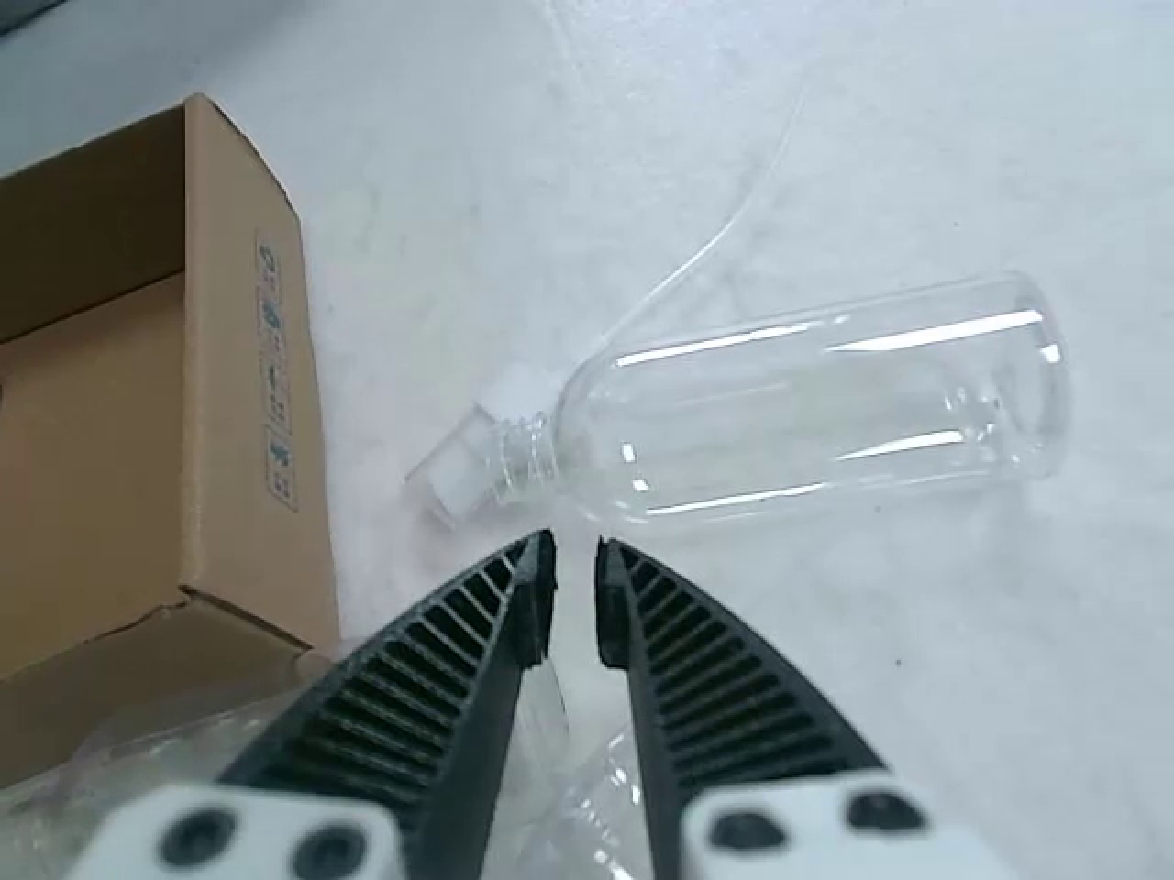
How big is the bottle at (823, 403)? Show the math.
Actual size ≈ 15.4 cm
Edge pixels: (425, 460), (1065, 369)
Size in pixels = √((1065 - 425)² + (460 - 369)²) = 646 px
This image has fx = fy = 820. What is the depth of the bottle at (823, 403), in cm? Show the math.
Distance from the camera = focal length · actual size / size in pixels = 820 · 15.4 / 646 = 19.5 cm
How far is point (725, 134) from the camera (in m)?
0.25
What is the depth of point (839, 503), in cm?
18.8
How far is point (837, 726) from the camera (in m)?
0.09
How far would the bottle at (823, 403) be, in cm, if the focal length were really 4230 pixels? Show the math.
Distance from the camera = focal length · actual size / size in pixels = 4230 · 15.4 / 646 = 100.8 cm
